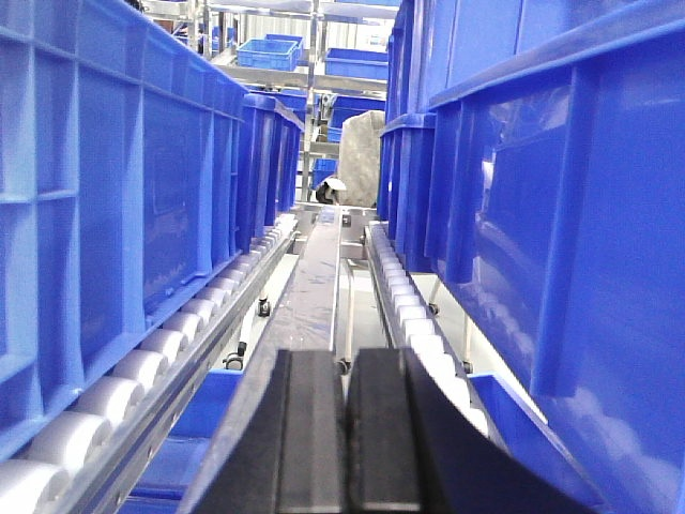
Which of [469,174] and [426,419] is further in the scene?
[469,174]

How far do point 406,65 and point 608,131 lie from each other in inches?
22.45

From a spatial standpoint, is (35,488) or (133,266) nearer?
(35,488)

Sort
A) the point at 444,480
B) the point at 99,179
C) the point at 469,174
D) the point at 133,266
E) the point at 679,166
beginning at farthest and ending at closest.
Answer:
the point at 469,174, the point at 133,266, the point at 99,179, the point at 679,166, the point at 444,480

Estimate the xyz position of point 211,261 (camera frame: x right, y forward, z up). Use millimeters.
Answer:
(-106, 431, -18)

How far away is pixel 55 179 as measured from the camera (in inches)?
8.14

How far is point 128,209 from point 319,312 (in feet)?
0.459

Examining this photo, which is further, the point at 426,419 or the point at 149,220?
the point at 149,220

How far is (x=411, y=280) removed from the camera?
1.836ft

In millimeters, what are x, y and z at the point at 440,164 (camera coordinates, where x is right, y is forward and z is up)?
(92, 492, 70)

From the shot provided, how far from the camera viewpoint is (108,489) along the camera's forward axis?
23.0 cm

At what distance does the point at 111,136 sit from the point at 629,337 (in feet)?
0.767

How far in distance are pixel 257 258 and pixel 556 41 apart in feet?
1.354

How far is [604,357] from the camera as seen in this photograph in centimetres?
20.5

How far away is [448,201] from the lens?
18.57 inches

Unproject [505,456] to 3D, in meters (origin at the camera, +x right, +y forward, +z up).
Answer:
(0.022, 0.073, -0.030)

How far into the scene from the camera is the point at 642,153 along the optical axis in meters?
0.185

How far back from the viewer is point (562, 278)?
0.233 metres

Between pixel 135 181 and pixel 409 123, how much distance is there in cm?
33.8

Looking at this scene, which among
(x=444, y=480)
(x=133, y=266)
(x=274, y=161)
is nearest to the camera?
(x=444, y=480)

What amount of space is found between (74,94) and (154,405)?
0.162 metres

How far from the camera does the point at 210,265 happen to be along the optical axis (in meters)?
0.429

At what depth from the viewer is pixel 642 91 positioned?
185 mm
